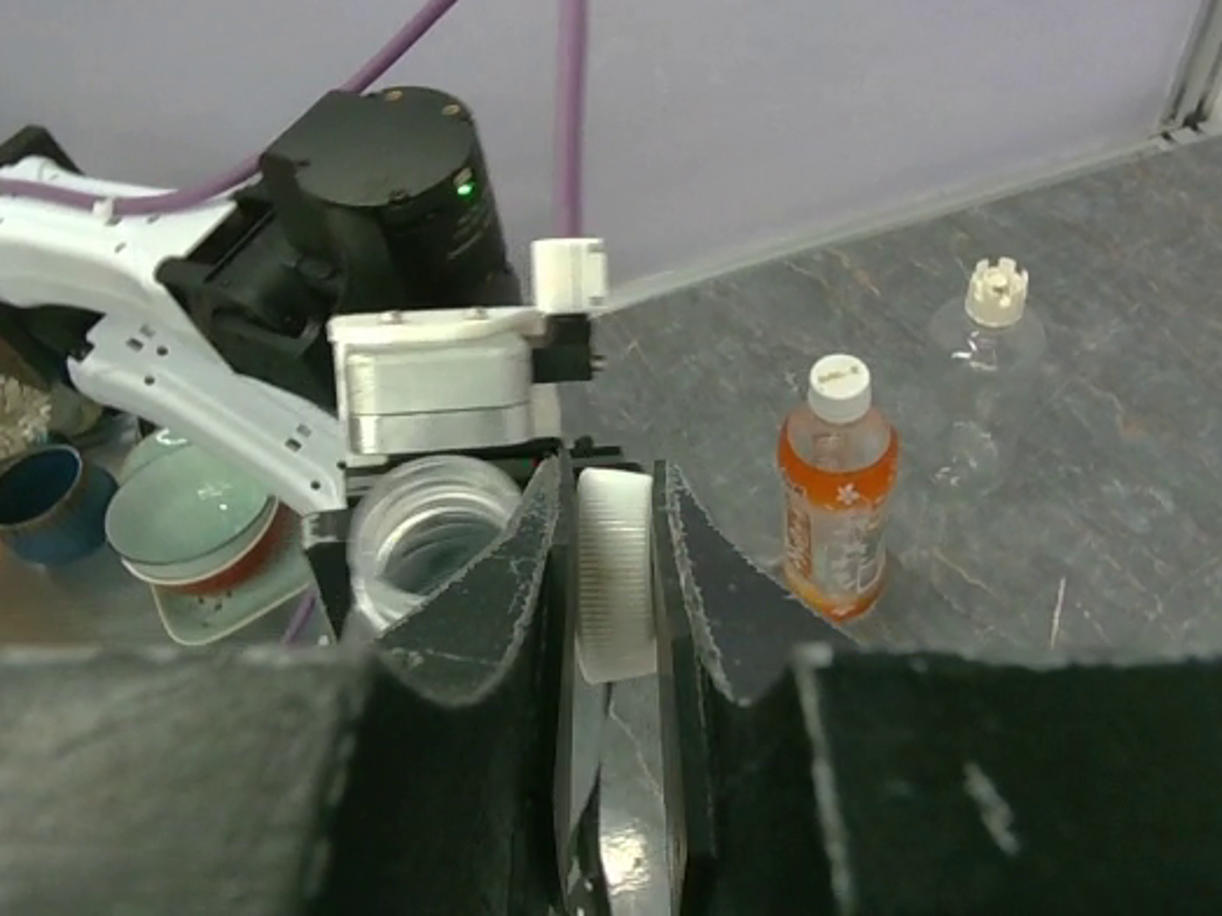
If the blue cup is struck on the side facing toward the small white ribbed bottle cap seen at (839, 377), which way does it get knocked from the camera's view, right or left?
left
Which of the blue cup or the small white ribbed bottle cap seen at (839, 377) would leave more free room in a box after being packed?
the small white ribbed bottle cap
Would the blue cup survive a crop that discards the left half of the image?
no
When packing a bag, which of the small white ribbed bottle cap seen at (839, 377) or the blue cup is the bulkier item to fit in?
the blue cup
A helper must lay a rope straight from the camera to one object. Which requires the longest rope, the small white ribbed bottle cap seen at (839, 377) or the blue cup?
the blue cup
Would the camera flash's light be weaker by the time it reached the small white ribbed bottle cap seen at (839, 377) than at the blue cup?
no
